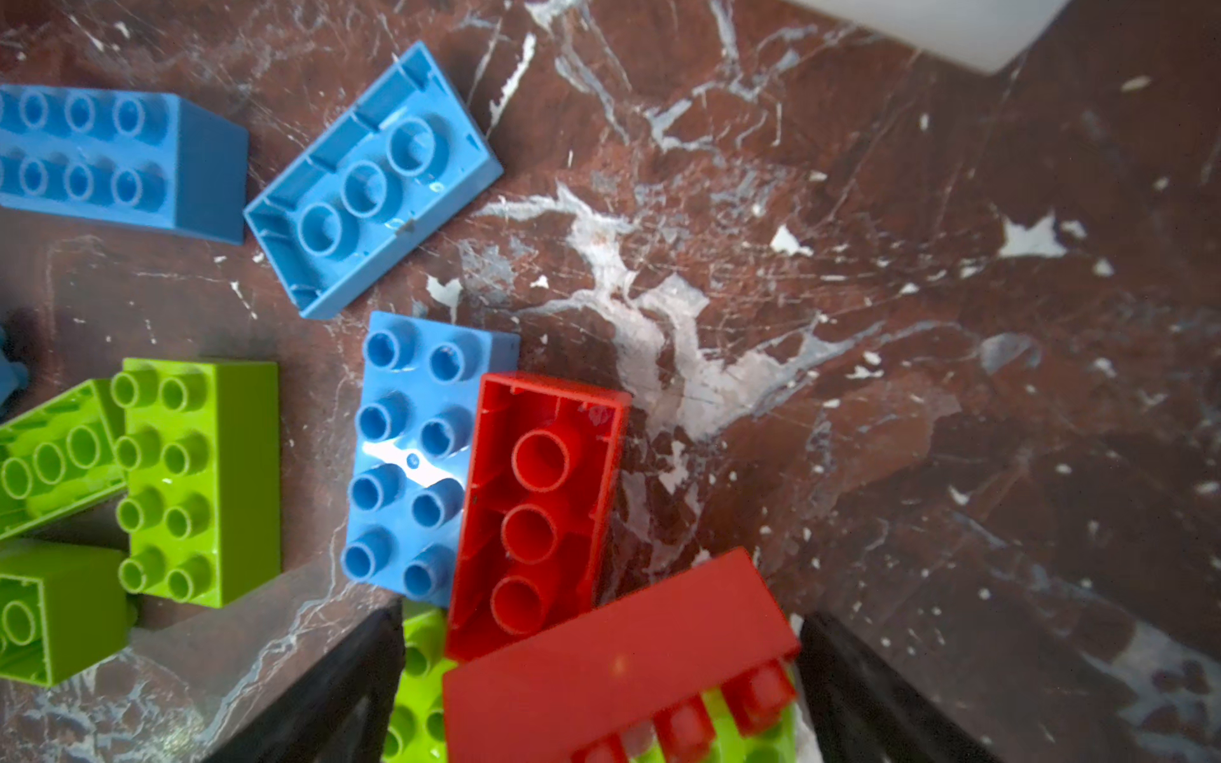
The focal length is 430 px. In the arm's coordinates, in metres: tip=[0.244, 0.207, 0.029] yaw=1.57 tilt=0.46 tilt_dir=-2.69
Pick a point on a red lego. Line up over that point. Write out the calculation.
Red lego: at (544, 703)
Where the gripper would land: (589, 630)
Offset right in the picture ~ -0.003 m
Offset up in the picture ~ -0.001 m
Picture right, in the arm's axes = (cos(yaw), sin(yaw)) = (cos(1.57), sin(1.57)) = (0.001, 1.000)
Picture up, in the arm's axes = (-sin(yaw), cos(yaw)) = (-1.000, 0.001)
Move = offset right * picture right + offset up * picture up = -0.003 * (0.001, 1.000) + (-0.001) * (-1.000, 0.001) = (0.001, -0.003) m
New position = tip + move = (0.244, 0.207) + (0.001, -0.003) = (0.245, 0.204) m
Distance to move = sqrt(0.001**2 + (-0.003)**2) = 0.003 m
Lined up before moving (within 0.02 m)? 0.003 < 0.02, so yes
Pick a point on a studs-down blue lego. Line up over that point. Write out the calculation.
Studs-down blue lego: at (400, 163)
Where the gripper would land: (589, 630)
Offset right in the picture ~ -0.050 m
Offset up in the picture ~ 0.102 m
Picture right, in the arm's axes = (cos(yaw), sin(yaw)) = (cos(1.57), sin(1.57)) = (0.001, 1.000)
Picture up, in the arm's axes = (-sin(yaw), cos(yaw)) = (-1.000, 0.001)
Move = offset right * picture right + offset up * picture up = -0.050 * (0.001, 1.000) + 0.102 * (-1.000, 0.001) = (-0.102, -0.050) m
New position = tip + move = (0.244, 0.207) + (-0.102, -0.050) = (0.142, 0.157) m
Distance to move = sqrt((-0.102)**2 + (-0.050)**2) = 0.114 m
Lined up before moving (within 0.02 m)? 0.114 >= 0.02, so no
